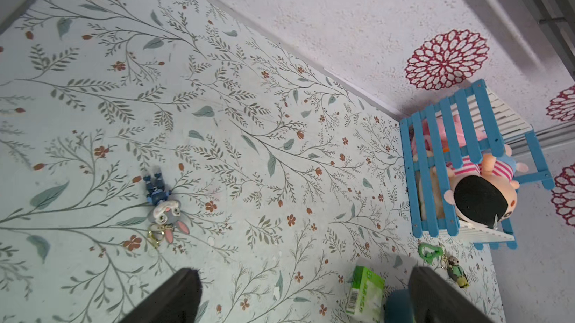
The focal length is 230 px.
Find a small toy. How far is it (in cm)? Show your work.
Position in the image: (162, 216)
Endpoints: (148, 175), (172, 242)
Apparent size = √((172 − 148)² + (242 − 175)²) = 71 px
True size ≈ 8.7 cm
Depth = focal length × true size / apparent size = 230 × 8.7 / 71 = 28.2 cm
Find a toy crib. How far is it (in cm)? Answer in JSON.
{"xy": [484, 113], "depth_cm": 49.3}
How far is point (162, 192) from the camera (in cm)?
28.5
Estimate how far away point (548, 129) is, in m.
0.722
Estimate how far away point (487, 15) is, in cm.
45.7
